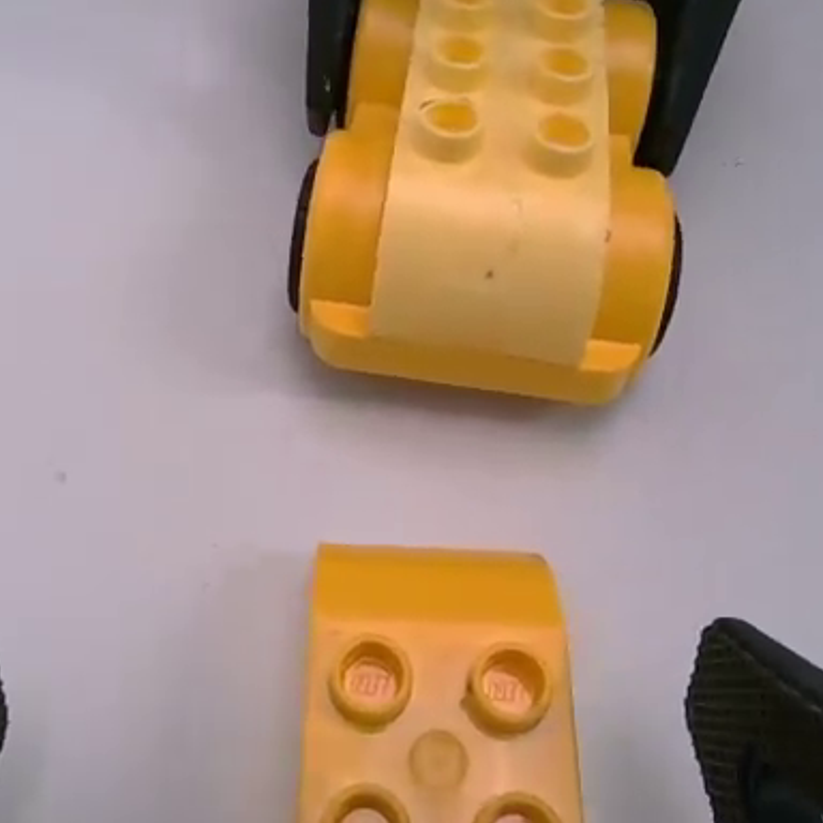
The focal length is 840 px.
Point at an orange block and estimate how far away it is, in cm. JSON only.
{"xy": [440, 761], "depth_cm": 9.2}
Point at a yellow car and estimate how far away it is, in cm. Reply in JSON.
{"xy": [491, 253], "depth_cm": 12.1}
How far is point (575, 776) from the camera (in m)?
0.092
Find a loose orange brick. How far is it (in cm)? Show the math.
Position in the image: (440, 706)
Edges: (303, 709), (573, 709)
Size in pixels = 573 - 303 = 270 px
True size: about 3.1 cm
Distance = focal length * true size / size in pixels = 840 * 3.1 / 270 = 9.6 cm
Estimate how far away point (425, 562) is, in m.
0.109
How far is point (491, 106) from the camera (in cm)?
13.2
